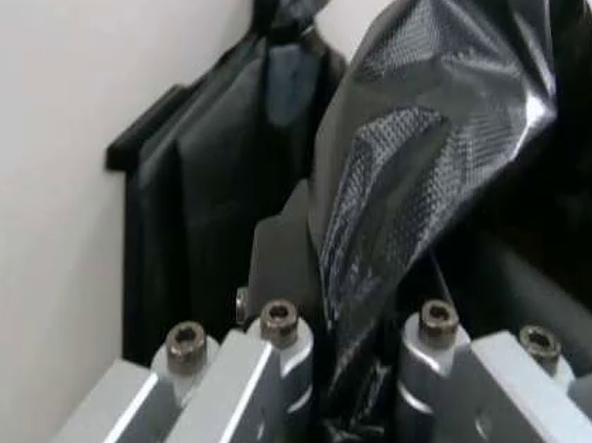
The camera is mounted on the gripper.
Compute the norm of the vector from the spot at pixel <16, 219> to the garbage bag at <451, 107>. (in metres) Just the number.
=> 0.357
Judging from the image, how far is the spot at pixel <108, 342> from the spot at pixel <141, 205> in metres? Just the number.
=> 0.109
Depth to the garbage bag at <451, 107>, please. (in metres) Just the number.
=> 0.104
